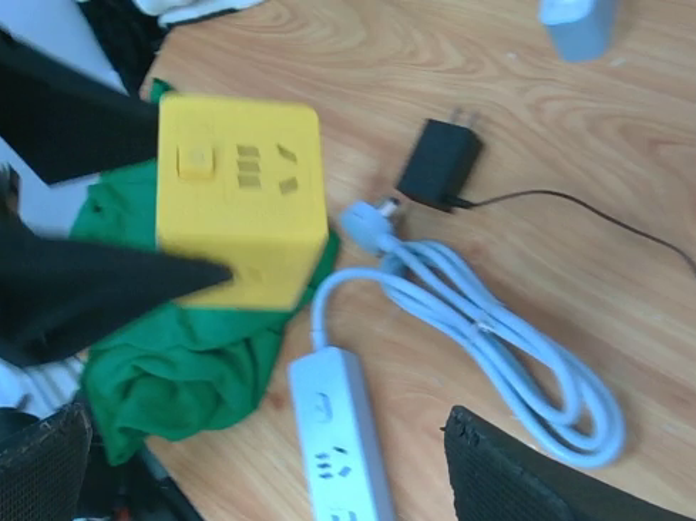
Grasp planning: width of the black plug near (x=444, y=155) in centimetres? Roughly is fine. Write numbers in words.
Answer: Four centimetres
Grasp planning: width of the yellow cube near (x=244, y=217) in centimetres? Roughly is fine. Write numbers in words.
Answer: Six centimetres
Straight-line distance, the black plug near (x=444, y=155) to the green cloth near (x=177, y=376) in centimetres? Roughly is fine. Write numbers in words.
Answer: Twenty-four centimetres
How far away does the black plug near (x=444, y=155) sit from the point where this was shot in centimetres? Roughly is fine. Write numbers in words.
Answer: Thirty-eight centimetres
Quick one: depth of the yellow cube near (x=244, y=217) in centimetres? Roughly is fine. Write numbers in words.
Answer: Twenty-one centimetres
